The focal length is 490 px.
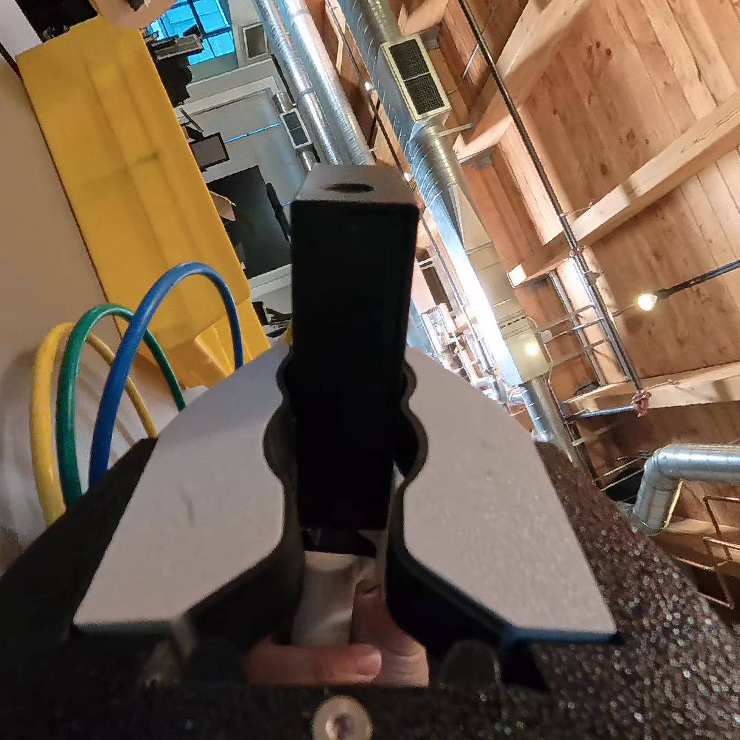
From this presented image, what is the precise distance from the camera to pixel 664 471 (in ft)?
9.710

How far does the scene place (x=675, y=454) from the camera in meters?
2.858

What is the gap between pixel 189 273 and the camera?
0.771 ft

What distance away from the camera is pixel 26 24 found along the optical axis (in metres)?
0.516

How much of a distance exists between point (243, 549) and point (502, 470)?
0.045 meters

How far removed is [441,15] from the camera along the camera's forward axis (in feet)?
14.827

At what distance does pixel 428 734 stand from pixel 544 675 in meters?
0.018

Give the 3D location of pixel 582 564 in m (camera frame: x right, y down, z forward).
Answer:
(0.030, 0.028, 0.070)

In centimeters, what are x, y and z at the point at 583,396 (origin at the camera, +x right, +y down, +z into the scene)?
(177.7, 26.0, 421.8)

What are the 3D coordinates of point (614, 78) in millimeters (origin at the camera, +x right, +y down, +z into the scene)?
(1514, -1792, 3259)

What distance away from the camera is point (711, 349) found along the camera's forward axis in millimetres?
3340

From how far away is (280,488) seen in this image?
0.080 m

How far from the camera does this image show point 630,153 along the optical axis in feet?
11.044

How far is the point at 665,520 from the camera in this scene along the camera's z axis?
126.56 inches
